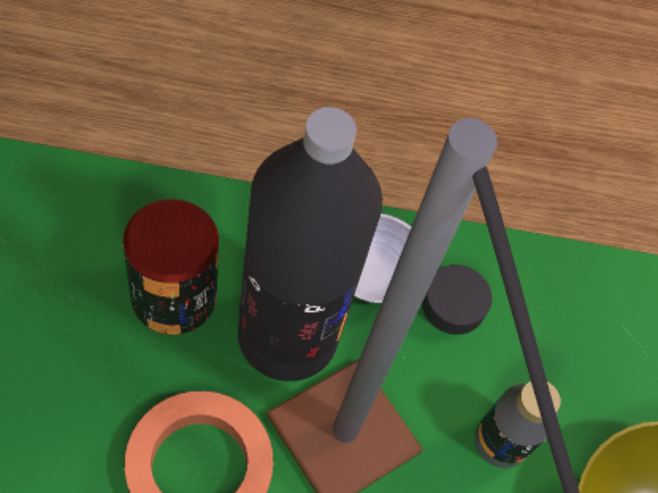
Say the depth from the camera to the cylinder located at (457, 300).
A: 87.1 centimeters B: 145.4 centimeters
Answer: A
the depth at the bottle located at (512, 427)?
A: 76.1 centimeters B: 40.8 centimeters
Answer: A
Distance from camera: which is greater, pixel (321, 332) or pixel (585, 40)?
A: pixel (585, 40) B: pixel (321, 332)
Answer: A
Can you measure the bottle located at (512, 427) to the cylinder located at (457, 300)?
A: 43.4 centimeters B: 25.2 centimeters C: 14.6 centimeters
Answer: C
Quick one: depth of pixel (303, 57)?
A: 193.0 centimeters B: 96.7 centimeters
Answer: A
